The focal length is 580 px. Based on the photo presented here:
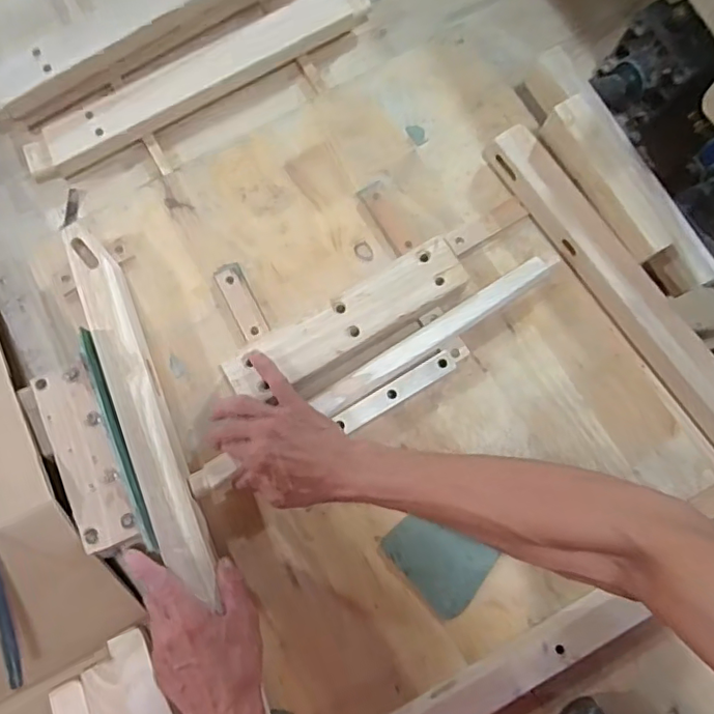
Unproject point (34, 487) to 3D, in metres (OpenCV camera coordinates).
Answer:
(-0.278, 0.113, 0.504)

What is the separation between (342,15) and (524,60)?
0.718 ft

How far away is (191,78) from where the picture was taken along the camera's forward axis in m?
0.688

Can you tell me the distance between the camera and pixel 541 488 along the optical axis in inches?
15.94

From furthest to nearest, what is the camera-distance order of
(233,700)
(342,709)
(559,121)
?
(559,121)
(342,709)
(233,700)

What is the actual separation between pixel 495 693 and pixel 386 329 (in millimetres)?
346

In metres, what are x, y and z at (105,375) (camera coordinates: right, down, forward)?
(-0.242, 0.018, 0.564)

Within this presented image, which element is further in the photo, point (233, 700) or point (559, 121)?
point (559, 121)

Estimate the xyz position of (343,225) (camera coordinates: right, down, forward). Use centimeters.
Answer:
(-1.4, -14.3, 63.9)

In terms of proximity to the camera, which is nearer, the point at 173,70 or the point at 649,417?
the point at 649,417

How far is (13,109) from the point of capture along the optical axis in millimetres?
638

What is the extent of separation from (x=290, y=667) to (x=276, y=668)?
0.014m

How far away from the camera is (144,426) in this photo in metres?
0.552

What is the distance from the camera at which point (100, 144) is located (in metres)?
0.659

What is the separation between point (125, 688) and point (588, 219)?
25.08 inches

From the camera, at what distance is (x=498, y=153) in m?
0.627

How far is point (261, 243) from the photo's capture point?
635 millimetres

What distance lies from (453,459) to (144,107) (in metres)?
0.530

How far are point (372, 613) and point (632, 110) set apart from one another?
2.056 feet

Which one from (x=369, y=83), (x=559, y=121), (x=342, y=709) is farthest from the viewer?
(x=369, y=83)

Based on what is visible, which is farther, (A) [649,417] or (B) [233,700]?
(A) [649,417]

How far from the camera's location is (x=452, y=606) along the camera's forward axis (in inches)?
22.05

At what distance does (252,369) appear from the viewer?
55.6 centimetres
